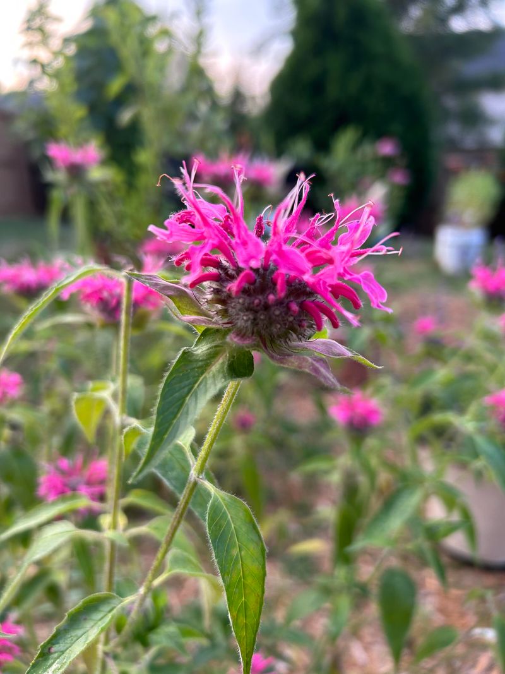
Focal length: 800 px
**How far away from the viewer does the pale green stalk at (183, 503) sit? Round it. Answer in a sentence.**
The pale green stalk at (183, 503) is at a depth of 8 inches.

**Depth-wise, the hairy flower stem at (118, 432) or the bee balm flower head at (271, 268): which comes first? Answer in a sentence.**
Of the bee balm flower head at (271, 268) and the hairy flower stem at (118, 432), the one nearer the lens is the bee balm flower head.

